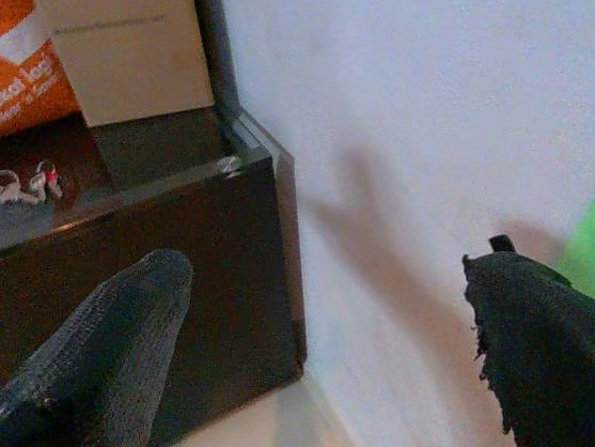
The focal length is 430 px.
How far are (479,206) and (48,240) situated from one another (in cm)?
40.6

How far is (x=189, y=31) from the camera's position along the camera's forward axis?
0.553 metres

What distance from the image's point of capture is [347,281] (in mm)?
513

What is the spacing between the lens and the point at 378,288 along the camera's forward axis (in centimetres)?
44.2

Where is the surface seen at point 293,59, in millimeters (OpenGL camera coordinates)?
(-4, 158, -416)

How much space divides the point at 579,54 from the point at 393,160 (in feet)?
0.533

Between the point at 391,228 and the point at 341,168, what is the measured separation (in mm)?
82

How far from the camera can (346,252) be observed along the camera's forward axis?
1.589 ft

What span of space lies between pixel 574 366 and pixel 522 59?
16.0 centimetres

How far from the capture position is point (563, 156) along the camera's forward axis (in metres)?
0.183

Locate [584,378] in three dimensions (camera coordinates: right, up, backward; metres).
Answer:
(0.044, -0.024, -0.065)

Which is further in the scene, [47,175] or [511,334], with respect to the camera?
[47,175]

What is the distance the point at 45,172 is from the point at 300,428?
61.9 centimetres

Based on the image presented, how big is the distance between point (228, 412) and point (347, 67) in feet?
2.372

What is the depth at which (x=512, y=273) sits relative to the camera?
0.087m

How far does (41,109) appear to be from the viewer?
58.1 centimetres

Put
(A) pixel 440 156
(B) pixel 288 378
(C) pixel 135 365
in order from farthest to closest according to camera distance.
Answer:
(B) pixel 288 378
(A) pixel 440 156
(C) pixel 135 365

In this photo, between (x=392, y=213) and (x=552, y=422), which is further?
(x=392, y=213)

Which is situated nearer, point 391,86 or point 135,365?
point 135,365

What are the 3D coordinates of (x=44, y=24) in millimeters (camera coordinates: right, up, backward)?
(-298, 235, -510)

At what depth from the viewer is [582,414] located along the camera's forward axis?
0.066 m

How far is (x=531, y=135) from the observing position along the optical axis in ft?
0.638

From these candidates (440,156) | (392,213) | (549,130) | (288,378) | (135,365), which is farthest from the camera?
(288,378)
